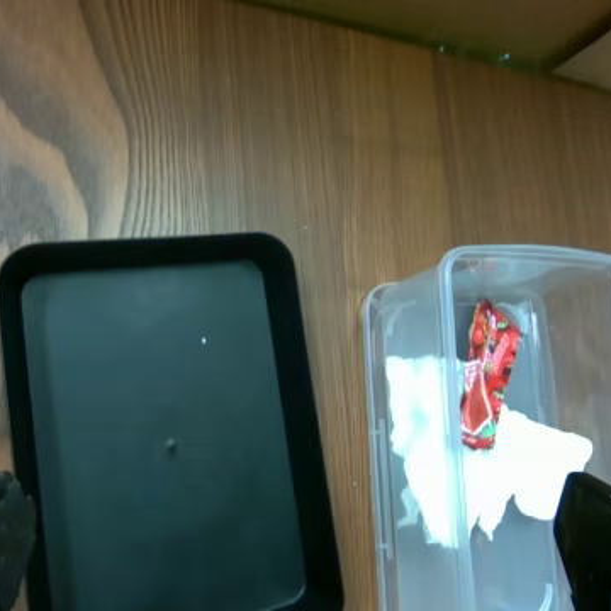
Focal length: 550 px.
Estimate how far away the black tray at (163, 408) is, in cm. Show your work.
Actual size ≈ 19.8 cm
Opposite edges: (14, 444), (314, 413)
Size in pixels = √((314 - 14)² + (444 - 413)²) = 302 px
Distance = focal length · actual size / size in pixels = 550 · 19.8 / 302 = 36.1 cm
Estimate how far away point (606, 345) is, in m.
0.457
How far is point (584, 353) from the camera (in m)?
0.475
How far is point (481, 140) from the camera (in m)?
0.520
